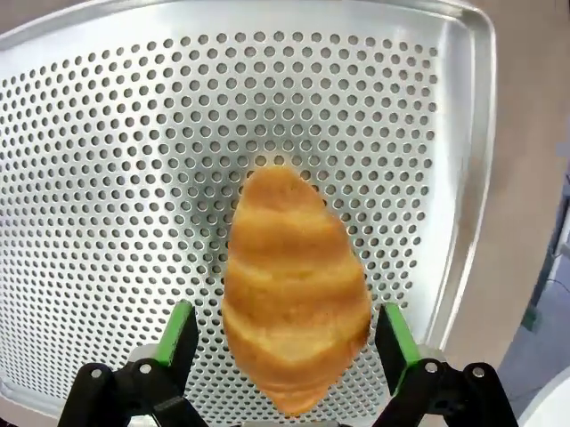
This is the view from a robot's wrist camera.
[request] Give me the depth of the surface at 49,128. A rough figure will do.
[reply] 13 centimetres
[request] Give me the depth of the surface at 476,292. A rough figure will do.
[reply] 18 centimetres
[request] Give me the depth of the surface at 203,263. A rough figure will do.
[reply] 16 centimetres
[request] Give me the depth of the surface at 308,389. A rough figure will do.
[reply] 14 centimetres
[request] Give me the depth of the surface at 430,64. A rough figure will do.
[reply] 13 centimetres
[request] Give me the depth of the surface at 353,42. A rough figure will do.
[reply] 13 centimetres
